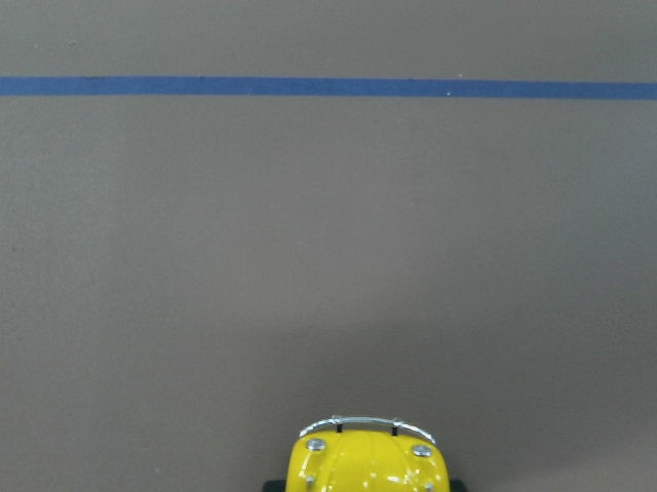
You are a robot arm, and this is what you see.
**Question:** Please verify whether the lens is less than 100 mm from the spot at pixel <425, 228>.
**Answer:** No

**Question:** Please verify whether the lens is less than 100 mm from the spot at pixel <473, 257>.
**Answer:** No

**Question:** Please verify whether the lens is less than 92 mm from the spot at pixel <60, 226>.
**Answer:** No

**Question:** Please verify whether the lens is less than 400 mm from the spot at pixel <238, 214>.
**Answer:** Yes

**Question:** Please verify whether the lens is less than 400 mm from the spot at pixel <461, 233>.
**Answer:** Yes

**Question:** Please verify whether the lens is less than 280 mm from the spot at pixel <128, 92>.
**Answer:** Yes

